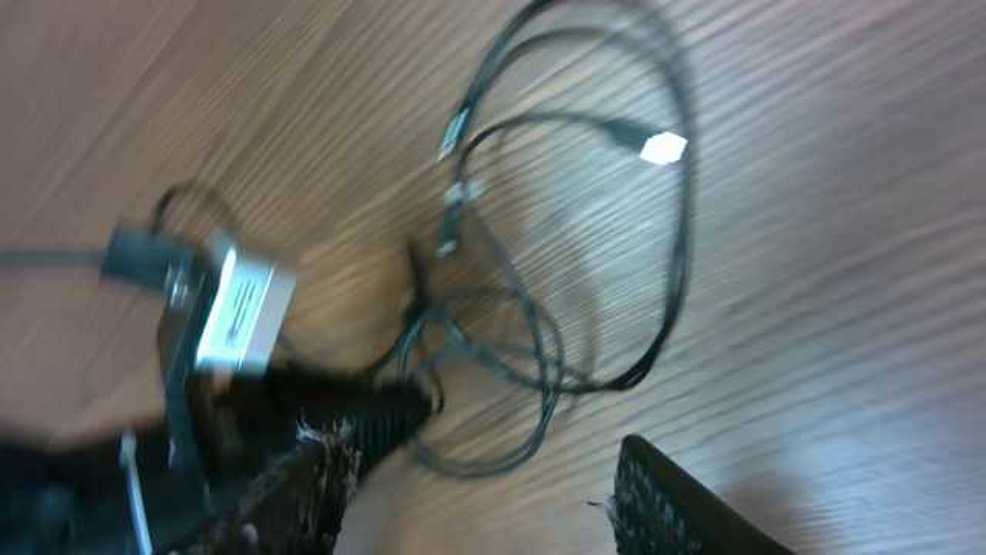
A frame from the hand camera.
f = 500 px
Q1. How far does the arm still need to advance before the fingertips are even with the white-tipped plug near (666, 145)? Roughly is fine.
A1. 21 cm

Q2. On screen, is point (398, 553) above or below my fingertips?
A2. Below

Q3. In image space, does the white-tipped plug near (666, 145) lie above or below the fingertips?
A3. Above

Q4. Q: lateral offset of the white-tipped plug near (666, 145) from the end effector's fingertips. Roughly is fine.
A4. Right by 10 cm

